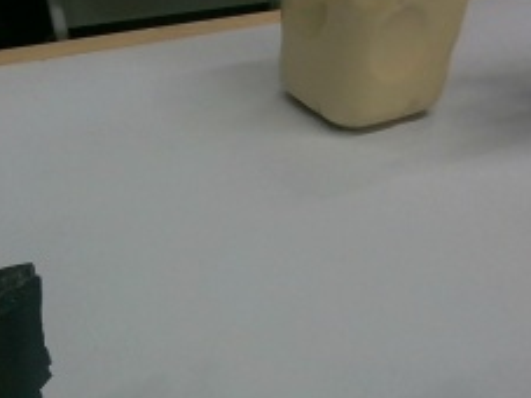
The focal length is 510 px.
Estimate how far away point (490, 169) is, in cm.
26.8
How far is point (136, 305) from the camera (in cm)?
19.4
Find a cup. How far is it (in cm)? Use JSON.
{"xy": [370, 47], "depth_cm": 25.7}
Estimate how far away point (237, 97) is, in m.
0.330
